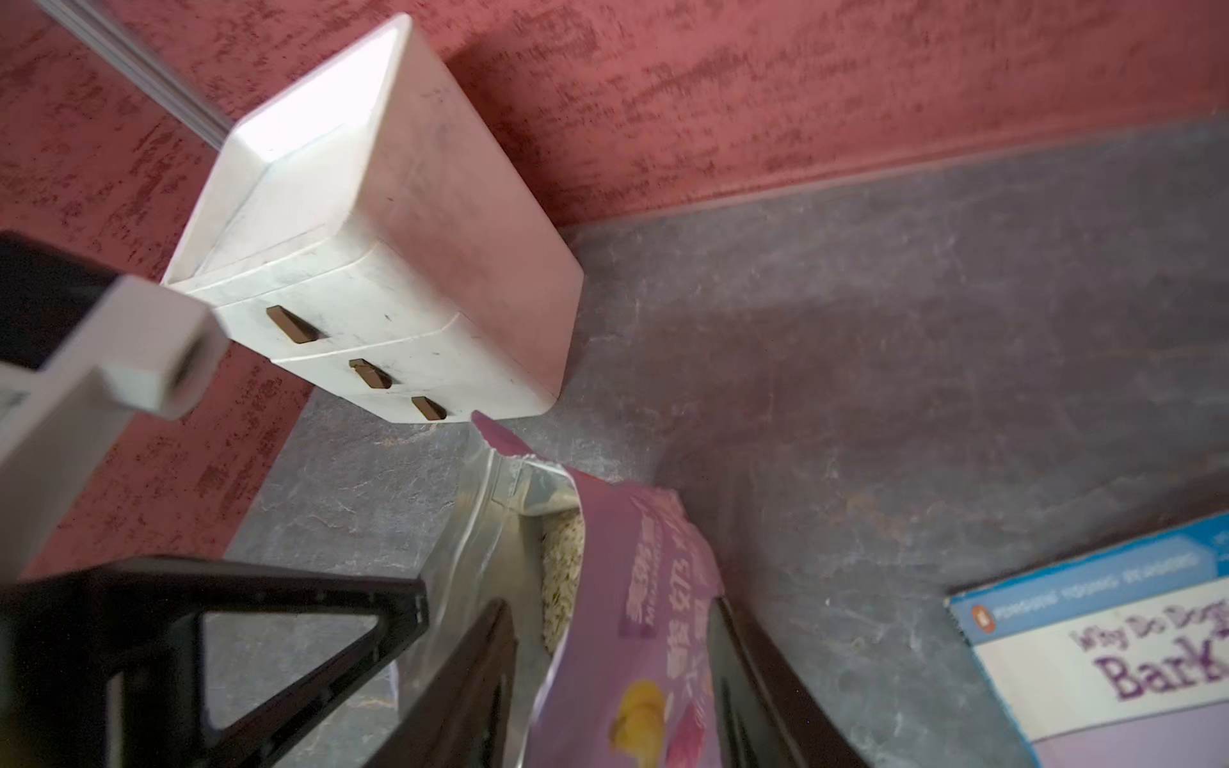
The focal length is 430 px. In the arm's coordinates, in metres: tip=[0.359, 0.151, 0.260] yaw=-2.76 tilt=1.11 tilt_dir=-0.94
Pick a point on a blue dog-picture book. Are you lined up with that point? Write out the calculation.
Blue dog-picture book: pixel (1098, 651)
Where the gripper would land if it went straight down: (778, 663)
Error right in the picture ≈ 0.157 m
Error up in the picture ≈ 0.004 m
Picture right, in the arm's axes = (cos(yaw), sin(yaw)) = (cos(-2.76), sin(-2.76)) = (-0.928, -0.372)
Picture up, in the arm's axes = (-sin(yaw), cos(yaw)) = (0.372, -0.928)
Move = error right · picture right + error up · picture up = 0.157 · (-0.928, -0.372) + 0.004 · (0.372, -0.928) = (-0.144, -0.062) m
New position = tip + move = (0.359, 0.151) + (-0.144, -0.062) = (0.215, 0.089) m
Length of the move = √((-0.144)² + (-0.062)²) = 0.157 m
Lined up (within 0.02 m)? 0.157 ≥ 0.02, so no
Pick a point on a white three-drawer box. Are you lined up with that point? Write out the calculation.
White three-drawer box: pixel (401, 265)
Where the gripper would land if it went straight down: (778, 663)
Error right in the picture ≈ -0.175 m
Error up in the picture ≈ 0.212 m
Picture right, in the arm's axes = (cos(yaw), sin(yaw)) = (cos(-2.76), sin(-2.76)) = (-0.928, -0.372)
Picture up, in the arm's axes = (-sin(yaw), cos(yaw)) = (0.372, -0.928)
Move = error right · picture right + error up · picture up = -0.175 · (-0.928, -0.372) + 0.212 · (0.372, -0.928) = (0.241, -0.132) m
New position = tip + move = (0.359, 0.151) + (0.241, -0.132) = (0.600, 0.019) m
Length of the move = √(0.241² + (-0.132)²) = 0.275 m
Lined up (within 0.02 m)? 0.275 ≥ 0.02, so no
